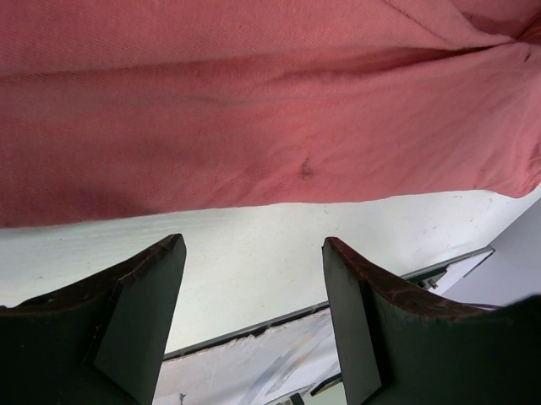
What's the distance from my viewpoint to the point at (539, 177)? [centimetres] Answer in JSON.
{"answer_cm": 36.7}
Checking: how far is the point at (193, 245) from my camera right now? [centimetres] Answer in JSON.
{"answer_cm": 19.0}
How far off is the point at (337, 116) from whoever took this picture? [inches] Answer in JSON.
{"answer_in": 6.2}
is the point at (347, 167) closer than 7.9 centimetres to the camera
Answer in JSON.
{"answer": false}
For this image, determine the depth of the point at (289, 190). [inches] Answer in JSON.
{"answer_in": 6.9}
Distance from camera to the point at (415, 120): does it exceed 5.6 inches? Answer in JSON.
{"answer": true}
